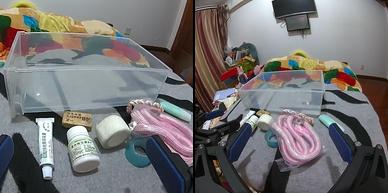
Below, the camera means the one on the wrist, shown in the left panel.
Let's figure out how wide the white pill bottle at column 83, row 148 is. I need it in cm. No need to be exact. 3
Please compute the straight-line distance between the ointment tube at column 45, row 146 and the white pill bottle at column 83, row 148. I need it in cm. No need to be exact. 4
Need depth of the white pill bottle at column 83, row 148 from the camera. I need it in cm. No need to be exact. 15
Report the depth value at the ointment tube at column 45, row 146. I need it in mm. 169
